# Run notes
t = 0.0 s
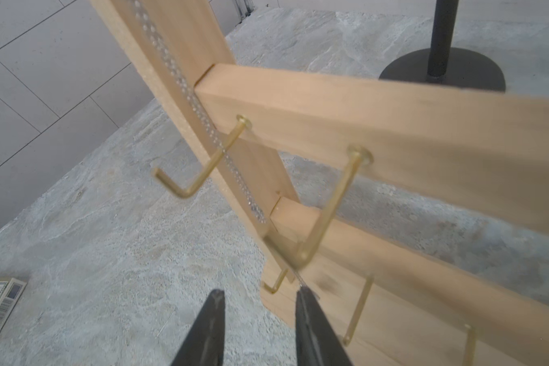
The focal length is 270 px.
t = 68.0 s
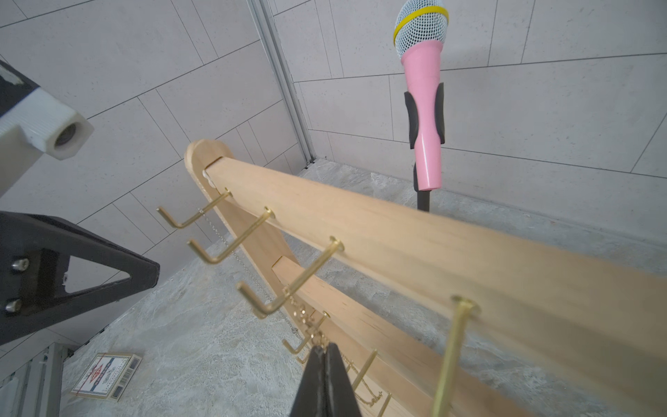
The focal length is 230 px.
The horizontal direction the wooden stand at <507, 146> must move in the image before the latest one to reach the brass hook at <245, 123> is left.
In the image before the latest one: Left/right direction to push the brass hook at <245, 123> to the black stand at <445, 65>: right.
